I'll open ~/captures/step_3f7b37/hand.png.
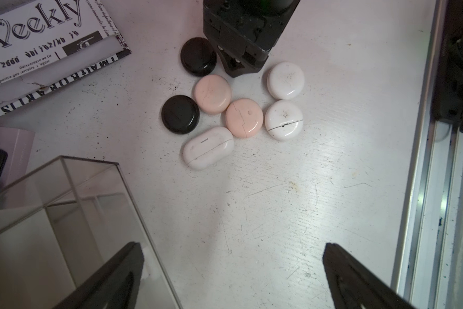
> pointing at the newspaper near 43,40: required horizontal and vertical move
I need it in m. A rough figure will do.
Roughly 0.23 metres to the left and 0.11 metres up.
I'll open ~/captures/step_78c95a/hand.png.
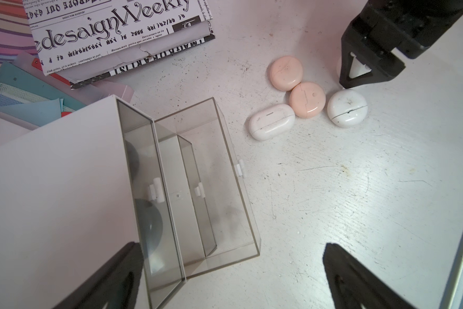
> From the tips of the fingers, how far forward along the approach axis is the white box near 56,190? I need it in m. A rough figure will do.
The white box near 56,190: 0.05 metres.
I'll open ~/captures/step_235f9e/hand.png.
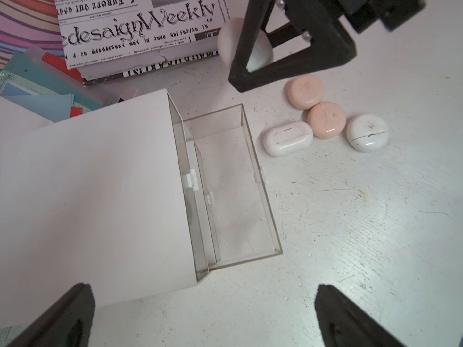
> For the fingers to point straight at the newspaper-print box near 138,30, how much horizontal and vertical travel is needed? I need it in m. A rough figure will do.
The offset is 0.11 metres to the left and 0.12 metres up.
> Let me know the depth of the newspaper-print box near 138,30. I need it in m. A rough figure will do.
Estimated at 0.32 metres.
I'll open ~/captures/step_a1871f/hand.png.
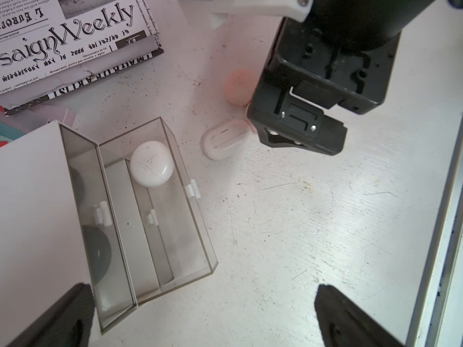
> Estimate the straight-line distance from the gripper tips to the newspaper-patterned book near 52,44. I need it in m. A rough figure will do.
It's 0.37 metres.
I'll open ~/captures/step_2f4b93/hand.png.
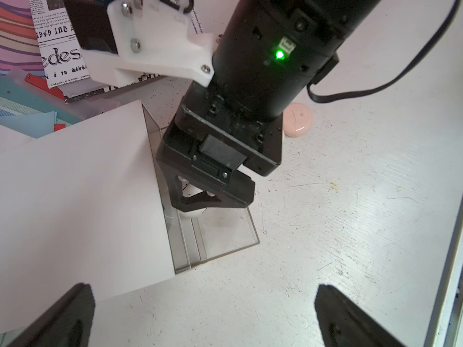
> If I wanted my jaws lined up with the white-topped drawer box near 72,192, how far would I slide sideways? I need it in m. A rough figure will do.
That's 0.13 metres to the left.
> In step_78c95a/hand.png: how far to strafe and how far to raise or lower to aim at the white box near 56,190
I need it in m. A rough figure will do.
0.14 metres to the left and 0.00 metres up.
